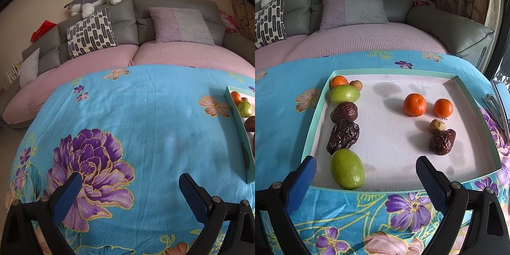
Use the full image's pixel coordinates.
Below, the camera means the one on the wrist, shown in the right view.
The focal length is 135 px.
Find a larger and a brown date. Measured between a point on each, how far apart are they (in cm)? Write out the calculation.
Larger: at (415, 104), depth: about 20.0 cm
Brown date: at (344, 112), depth: about 20.0 cm
Difference in the image plane: about 11.0 cm
Depth difference = 20.0 - 20.0 = 0.0 cm
Total distance = sqrt(difference in the image plane^2 + depth difference^2) = sqrt(11.0^2 + 0.0^2) = 11.0 cm
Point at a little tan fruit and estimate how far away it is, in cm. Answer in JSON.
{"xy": [356, 85], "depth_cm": 24.8}
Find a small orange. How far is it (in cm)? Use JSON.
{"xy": [339, 81], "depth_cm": 24.6}
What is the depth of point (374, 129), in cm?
20.9
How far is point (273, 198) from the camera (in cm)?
5.5
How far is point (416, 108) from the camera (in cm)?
20.1
